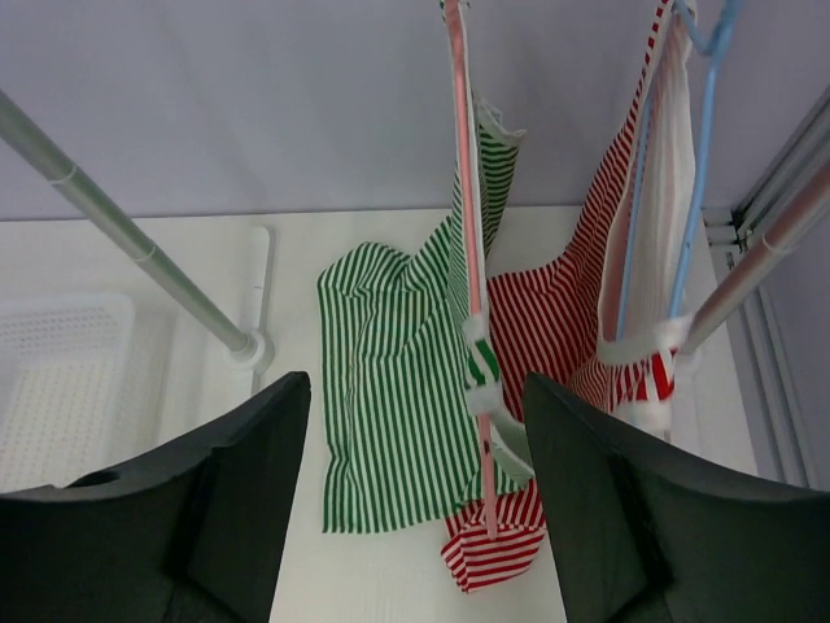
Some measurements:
With the gripper as reference, the green striped cloth near (402, 438) sits to the left.
Projected onto the approach axis, the distance from the fingertips to the green striped cloth near (402, 438) comes to 7 in.
